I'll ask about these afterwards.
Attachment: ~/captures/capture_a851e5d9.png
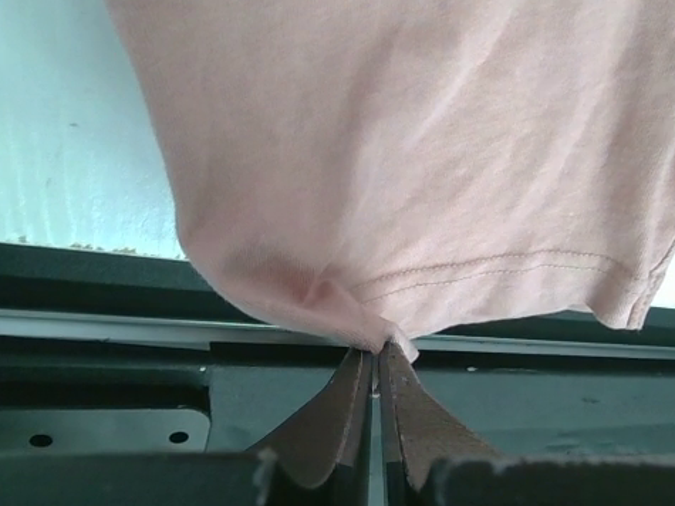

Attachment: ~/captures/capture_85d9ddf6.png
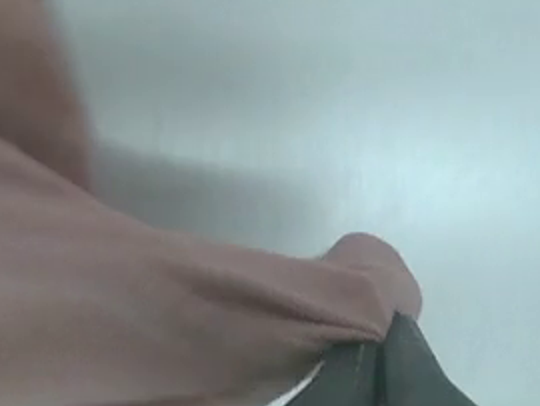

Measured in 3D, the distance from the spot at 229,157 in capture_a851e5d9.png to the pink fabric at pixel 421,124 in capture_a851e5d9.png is five centimetres.
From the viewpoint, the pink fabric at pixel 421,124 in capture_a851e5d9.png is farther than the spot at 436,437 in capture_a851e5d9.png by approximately six centimetres.
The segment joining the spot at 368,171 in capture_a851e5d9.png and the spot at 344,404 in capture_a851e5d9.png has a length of seven centimetres.
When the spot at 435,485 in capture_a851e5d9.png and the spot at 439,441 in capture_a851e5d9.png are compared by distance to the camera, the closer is the spot at 435,485 in capture_a851e5d9.png.
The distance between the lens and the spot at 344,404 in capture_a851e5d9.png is ten centimetres.
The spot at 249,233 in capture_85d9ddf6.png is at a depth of thirty-two centimetres.
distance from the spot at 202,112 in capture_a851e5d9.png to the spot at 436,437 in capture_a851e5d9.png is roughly nine centimetres
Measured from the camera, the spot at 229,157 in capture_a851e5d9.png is fourteen centimetres away.
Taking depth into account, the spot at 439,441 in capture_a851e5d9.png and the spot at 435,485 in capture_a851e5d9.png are five centimetres apart.
